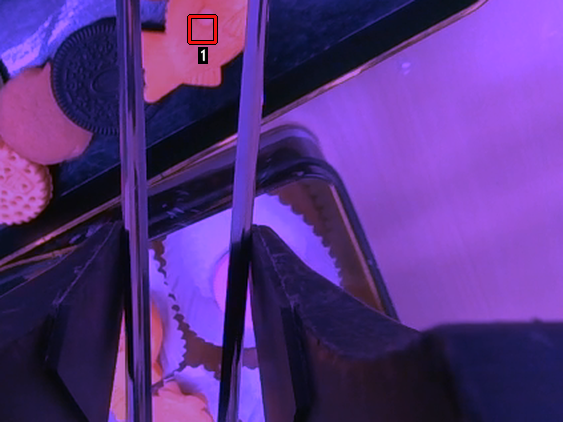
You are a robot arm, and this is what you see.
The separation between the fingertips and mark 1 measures 8.6 cm.
